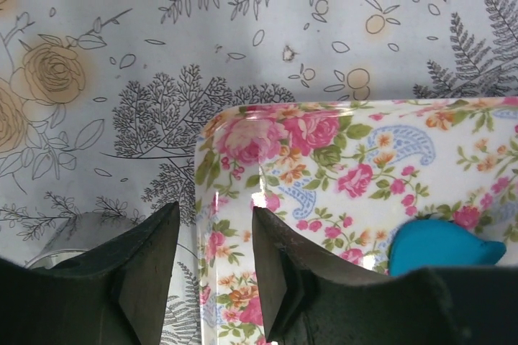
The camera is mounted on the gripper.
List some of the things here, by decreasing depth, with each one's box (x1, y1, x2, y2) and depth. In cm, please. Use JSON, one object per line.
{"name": "blue plastic scoop", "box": [389, 220, 506, 276], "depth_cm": 18.0}
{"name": "clear glass cup", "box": [25, 213, 137, 269], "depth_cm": 16.2}

